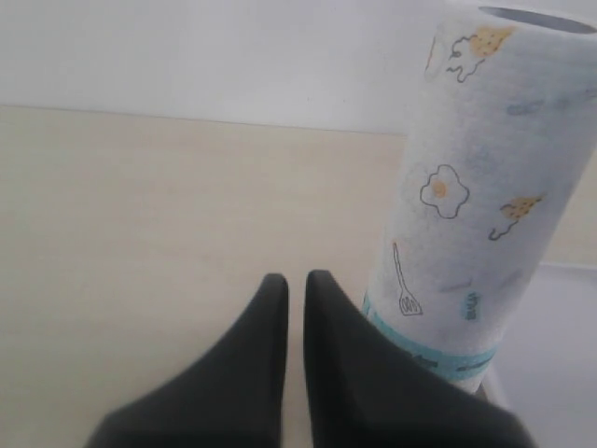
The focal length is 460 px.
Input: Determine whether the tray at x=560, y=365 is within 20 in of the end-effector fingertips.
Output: Yes.
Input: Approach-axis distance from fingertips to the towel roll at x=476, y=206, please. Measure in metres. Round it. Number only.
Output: 0.09
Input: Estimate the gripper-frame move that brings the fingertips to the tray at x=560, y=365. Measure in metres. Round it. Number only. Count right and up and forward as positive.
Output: [0.19, -0.16, 0.18]
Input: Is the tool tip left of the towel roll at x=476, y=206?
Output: Yes.
